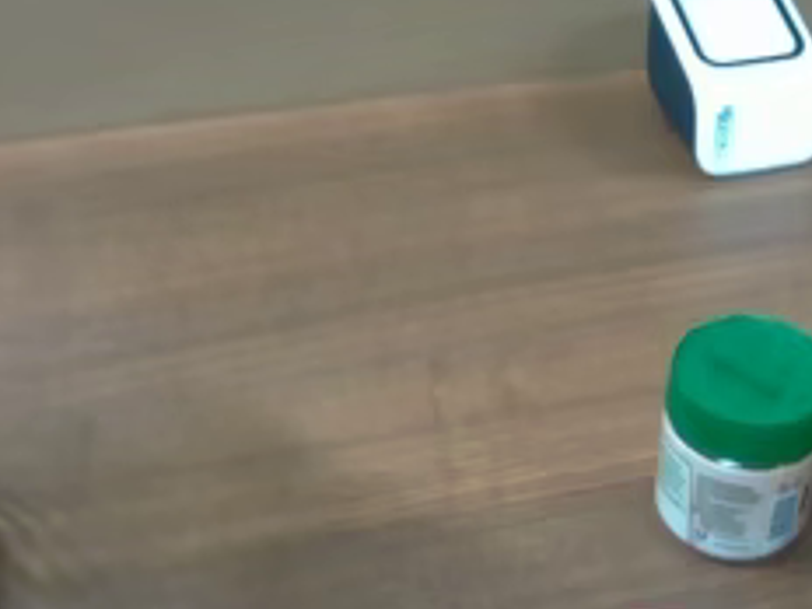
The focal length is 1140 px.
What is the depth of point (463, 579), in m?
0.474
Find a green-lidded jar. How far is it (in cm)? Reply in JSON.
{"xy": [750, 390], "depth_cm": 43.9}
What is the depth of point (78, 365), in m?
0.575
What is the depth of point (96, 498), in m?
0.508
